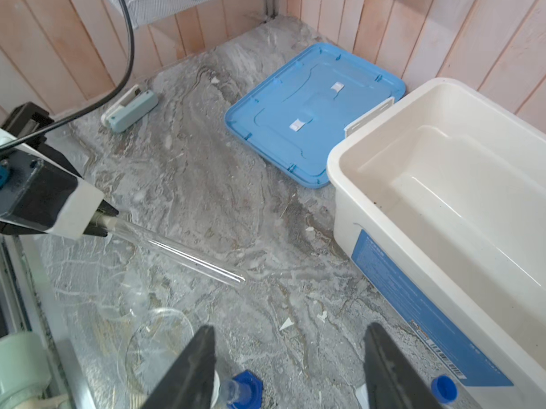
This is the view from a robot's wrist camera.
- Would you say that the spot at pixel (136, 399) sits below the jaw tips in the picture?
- Yes.
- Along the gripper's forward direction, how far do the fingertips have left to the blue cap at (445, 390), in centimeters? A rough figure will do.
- 6 cm forward.
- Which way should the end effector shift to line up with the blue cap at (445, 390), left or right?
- Easy: right.
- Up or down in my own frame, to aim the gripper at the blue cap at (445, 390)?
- Go down.
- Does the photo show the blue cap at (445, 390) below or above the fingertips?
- The blue cap at (445, 390) appears below the fingertips in the photo.
